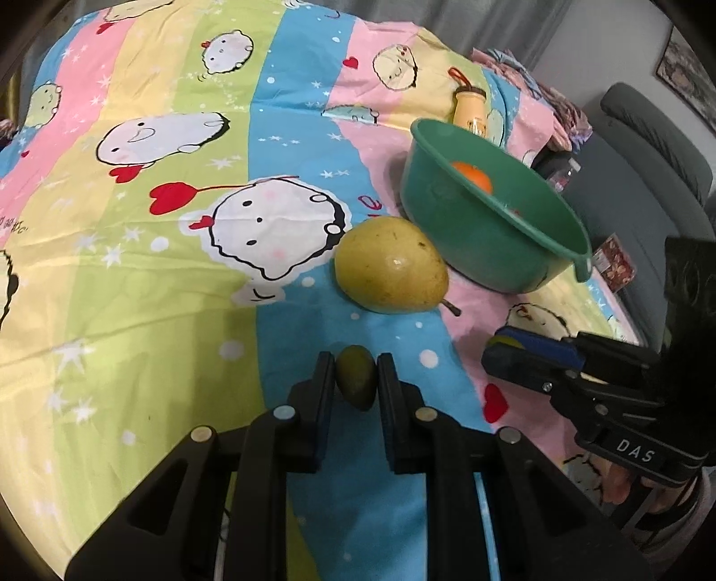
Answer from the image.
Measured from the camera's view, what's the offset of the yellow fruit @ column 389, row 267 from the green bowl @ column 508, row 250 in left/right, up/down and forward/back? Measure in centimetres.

8.8cm to the left, 1.6cm down and 3.5cm back

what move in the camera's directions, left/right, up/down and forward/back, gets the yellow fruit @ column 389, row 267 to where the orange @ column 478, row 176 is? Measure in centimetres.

10.9cm to the right, 10.9cm up and 11.5cm forward

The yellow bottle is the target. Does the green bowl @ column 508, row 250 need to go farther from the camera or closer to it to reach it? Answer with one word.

farther

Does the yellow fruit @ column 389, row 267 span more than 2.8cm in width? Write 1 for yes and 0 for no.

1

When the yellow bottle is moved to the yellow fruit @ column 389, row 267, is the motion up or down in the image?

down

